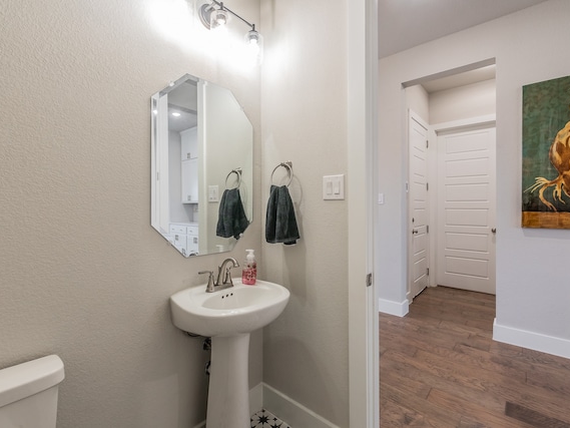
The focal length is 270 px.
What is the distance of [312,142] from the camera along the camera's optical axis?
52.8 inches

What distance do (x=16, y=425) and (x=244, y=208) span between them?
3.56 feet

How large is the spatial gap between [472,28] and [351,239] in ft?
7.92

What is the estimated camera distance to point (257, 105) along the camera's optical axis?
1569 millimetres

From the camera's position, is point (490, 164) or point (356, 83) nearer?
point (356, 83)

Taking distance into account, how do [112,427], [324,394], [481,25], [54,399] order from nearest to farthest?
[54,399] < [112,427] < [324,394] < [481,25]

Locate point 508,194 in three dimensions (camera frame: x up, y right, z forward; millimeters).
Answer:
(153, 1798, 2126)

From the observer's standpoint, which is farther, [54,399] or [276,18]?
[276,18]

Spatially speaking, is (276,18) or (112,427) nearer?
(112,427)

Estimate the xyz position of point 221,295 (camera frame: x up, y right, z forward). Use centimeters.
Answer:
(-38, -29, 127)

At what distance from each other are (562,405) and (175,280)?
221 centimetres

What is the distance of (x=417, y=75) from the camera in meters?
2.60

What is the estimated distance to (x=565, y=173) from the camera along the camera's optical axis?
1883 mm

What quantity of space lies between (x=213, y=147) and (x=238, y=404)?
47.0 inches

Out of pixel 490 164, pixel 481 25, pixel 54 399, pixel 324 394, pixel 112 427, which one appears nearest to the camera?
pixel 54 399

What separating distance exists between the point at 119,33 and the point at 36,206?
2.32ft

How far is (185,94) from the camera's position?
1261mm

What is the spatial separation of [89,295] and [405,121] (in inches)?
115

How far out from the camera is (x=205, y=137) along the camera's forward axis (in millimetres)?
1367

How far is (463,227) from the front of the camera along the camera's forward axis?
3.55 metres

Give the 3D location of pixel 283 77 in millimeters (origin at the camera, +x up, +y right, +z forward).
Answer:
(736, -3, 1465)

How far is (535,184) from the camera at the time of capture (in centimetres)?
199

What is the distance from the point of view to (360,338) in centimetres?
116
